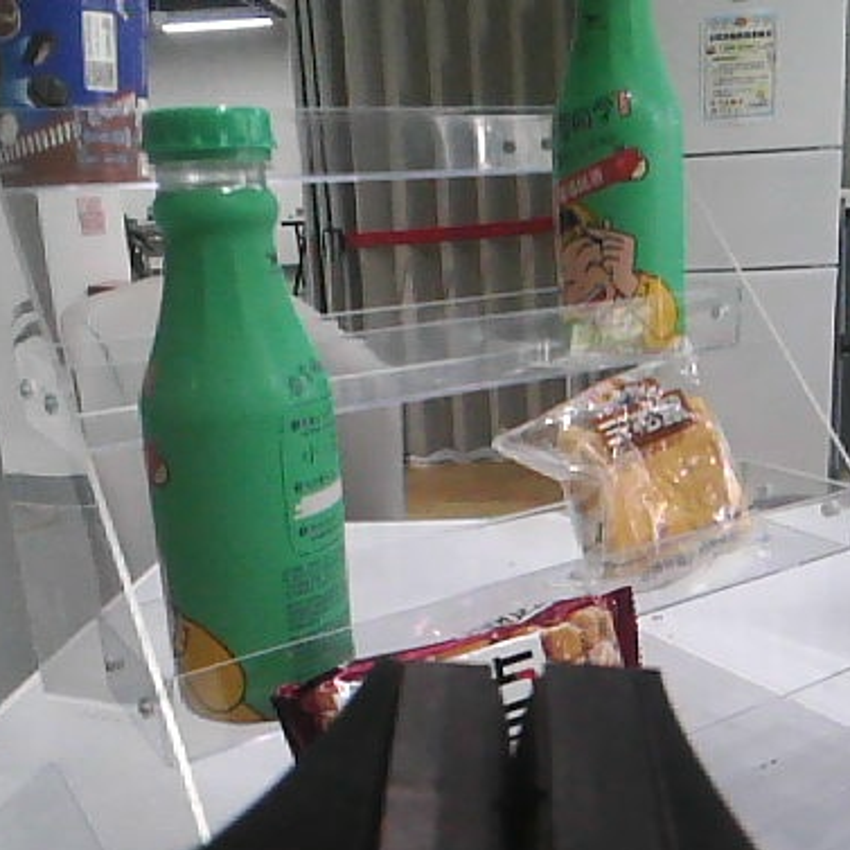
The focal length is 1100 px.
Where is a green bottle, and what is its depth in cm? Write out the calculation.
Location: (237, 418)
Opposite edges: (144, 423), (332, 400)
Span in the image = √((332 - 144)² + (423 - 400)²) = 189 px
Actual span ≈ 6.3 cm
Distance = focal length · actual span / span in the image = 1100 · 6.3 / 189 = 36.7 cm
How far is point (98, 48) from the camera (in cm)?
46.3
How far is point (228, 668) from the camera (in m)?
0.38
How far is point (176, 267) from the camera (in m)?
0.36
